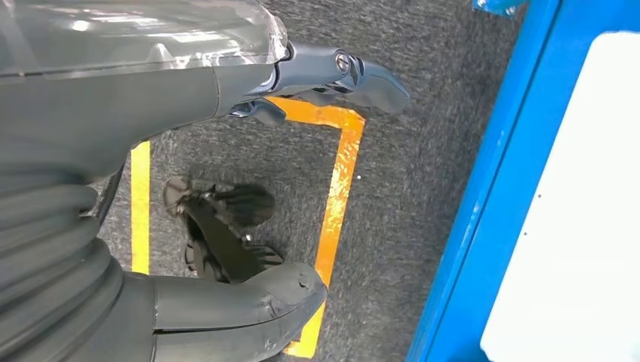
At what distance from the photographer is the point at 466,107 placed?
25.9cm

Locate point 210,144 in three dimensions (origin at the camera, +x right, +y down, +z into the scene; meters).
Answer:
(-0.089, -0.032, 0.268)

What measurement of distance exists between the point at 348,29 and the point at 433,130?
4.10 inches

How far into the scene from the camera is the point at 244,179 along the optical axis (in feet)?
0.908

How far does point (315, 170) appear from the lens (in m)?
0.275

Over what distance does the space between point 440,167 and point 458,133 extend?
0.031 metres

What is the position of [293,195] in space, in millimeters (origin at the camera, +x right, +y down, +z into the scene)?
(-23, 11, 282)

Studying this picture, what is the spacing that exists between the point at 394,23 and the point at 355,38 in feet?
0.099

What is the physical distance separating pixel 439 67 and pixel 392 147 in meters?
0.071

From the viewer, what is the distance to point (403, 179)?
0.281m

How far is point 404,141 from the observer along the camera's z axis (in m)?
0.269

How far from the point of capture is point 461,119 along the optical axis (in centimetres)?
26.3

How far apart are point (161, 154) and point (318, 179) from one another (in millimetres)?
131

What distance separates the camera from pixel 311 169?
27.4cm

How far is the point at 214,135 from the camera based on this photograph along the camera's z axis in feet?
0.869

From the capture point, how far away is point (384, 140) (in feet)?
0.881

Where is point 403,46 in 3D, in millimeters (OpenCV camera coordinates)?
(62, -103, 244)

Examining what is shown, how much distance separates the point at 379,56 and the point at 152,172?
0.682 feet
